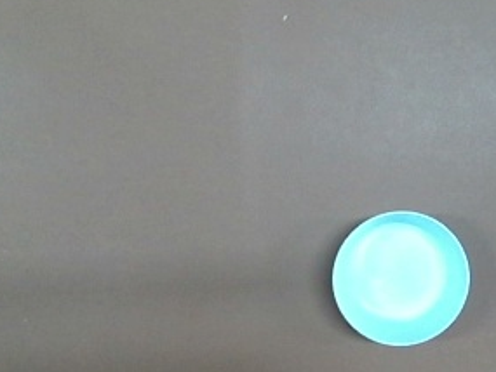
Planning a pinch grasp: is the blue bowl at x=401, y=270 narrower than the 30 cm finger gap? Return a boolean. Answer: True
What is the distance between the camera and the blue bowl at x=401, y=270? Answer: 62.5 cm.
